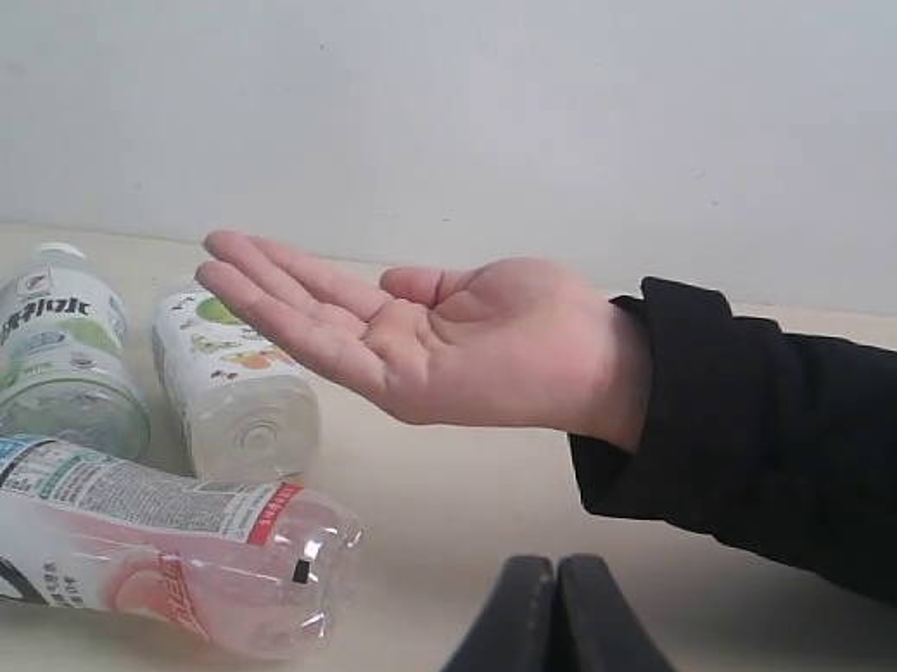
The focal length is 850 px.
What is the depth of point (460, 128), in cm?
60.2
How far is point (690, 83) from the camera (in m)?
0.572
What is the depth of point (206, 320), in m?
0.422
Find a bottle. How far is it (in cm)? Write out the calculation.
Location: (235, 562)
Opposite edges: (156, 618), (182, 479)
Size in pixels = sqrt((182 - 156)^2 + (618 - 479)^2) = 141 px
True size ≈ 4.9 cm
Depth = focal length * true size / size in pixels = 850 * 4.9 / 141 = 29.5 cm
